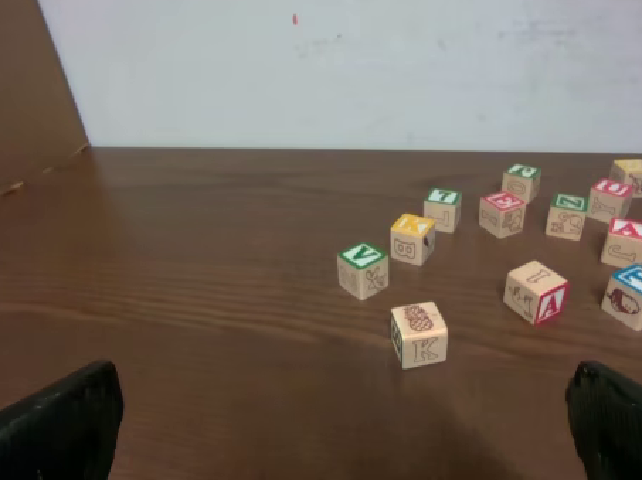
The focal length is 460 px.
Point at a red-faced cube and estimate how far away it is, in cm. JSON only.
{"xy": [610, 194], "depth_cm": 42.3}
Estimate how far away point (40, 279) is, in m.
0.418
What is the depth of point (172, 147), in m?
0.680
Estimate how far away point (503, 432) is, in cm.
26.2
